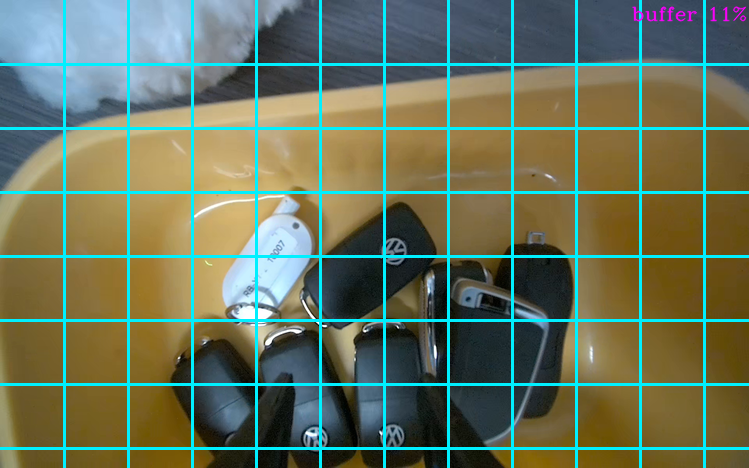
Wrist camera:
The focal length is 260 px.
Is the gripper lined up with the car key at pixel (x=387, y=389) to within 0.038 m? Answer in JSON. {"result": true}
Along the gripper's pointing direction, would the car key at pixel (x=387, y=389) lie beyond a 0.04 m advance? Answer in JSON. {"result": false}
